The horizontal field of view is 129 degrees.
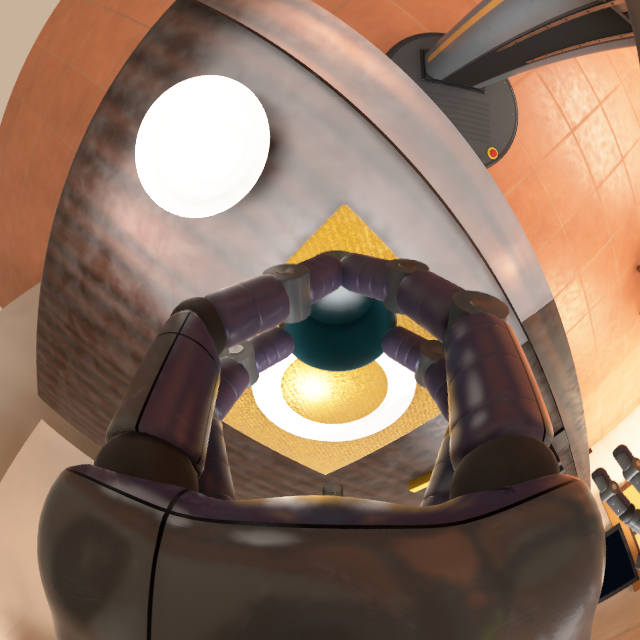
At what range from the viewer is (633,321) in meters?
1.428

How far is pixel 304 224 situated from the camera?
369mm

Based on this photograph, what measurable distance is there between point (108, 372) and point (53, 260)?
0.291 m

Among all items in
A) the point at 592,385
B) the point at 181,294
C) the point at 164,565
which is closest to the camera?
the point at 164,565

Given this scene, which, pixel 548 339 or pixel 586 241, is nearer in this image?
pixel 548 339

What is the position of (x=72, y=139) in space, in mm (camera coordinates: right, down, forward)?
(-1426, -1040, 945)

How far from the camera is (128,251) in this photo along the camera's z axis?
388 millimetres

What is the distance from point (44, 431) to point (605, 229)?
312.7 centimetres

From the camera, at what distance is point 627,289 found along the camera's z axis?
1288 millimetres

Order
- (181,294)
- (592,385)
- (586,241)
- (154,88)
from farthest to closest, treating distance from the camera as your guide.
(592,385) → (586,241) → (181,294) → (154,88)

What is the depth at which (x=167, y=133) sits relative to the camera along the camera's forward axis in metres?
0.283

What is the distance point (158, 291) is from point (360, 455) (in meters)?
0.561

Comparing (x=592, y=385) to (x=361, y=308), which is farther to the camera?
(x=592, y=385)

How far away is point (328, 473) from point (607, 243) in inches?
85.07

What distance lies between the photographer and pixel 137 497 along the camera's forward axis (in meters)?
0.029

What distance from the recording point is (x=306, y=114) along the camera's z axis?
292mm

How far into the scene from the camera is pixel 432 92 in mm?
719

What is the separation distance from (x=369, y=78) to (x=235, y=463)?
864mm

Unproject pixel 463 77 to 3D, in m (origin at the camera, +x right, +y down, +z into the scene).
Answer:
(0.471, -0.796, 0.604)

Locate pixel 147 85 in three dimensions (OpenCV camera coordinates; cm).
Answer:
(-24.7, -33.6, 25.3)

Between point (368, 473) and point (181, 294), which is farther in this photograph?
point (368, 473)

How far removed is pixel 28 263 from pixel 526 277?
279.3 cm

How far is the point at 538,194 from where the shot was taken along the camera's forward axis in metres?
1.082
